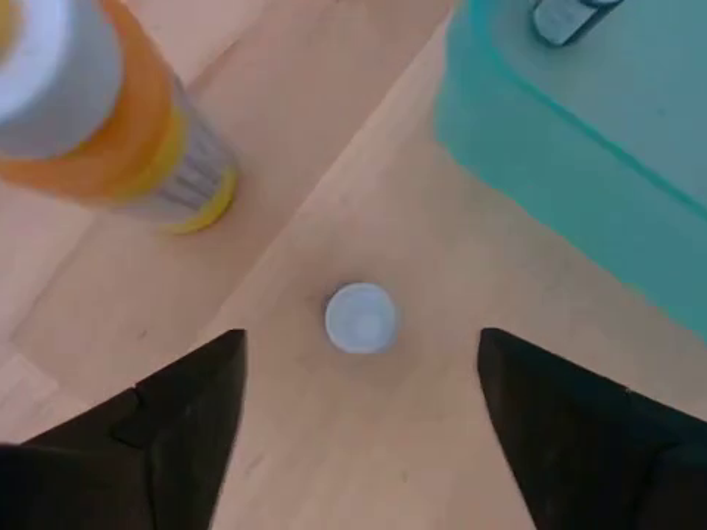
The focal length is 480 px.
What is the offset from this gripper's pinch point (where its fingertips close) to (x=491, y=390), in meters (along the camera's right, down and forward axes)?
(0.026, 0.005, -0.012)

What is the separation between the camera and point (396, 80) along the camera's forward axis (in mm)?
154

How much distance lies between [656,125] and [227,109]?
13.6cm

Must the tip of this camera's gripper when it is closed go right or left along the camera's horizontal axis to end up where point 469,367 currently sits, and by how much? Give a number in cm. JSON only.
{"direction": "right", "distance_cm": 3.4}

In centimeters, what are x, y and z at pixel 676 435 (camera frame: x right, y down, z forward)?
(4.1, 2.2, 6.4)

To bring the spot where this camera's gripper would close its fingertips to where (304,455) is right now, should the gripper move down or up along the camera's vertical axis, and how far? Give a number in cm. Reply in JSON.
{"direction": "down", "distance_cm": 4.0}

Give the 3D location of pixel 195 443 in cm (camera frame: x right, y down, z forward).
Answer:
(-2.5, 2.8, 7.3)

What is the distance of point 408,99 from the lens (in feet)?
0.505

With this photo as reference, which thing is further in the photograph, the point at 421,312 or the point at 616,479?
the point at 421,312

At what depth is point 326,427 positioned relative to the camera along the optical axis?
149 millimetres

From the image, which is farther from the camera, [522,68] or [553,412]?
[522,68]

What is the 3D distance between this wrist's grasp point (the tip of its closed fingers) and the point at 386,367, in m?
0.044

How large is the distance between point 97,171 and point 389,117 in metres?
0.101

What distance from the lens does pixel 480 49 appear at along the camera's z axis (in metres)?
0.154

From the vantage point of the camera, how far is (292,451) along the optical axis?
14.8 cm

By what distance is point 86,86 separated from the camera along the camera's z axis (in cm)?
6.2

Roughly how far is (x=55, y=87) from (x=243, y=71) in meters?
0.100

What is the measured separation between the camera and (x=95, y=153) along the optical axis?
0.071 metres

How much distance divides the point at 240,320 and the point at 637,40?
0.506 feet

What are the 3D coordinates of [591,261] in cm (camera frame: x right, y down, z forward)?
(7.6, -0.1, 15.7)

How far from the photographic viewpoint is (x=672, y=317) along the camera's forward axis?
0.158m

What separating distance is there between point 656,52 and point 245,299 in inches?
6.01

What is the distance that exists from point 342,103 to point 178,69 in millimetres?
53

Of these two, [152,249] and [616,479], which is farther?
[152,249]

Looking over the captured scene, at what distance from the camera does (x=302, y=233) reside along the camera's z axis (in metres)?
0.150
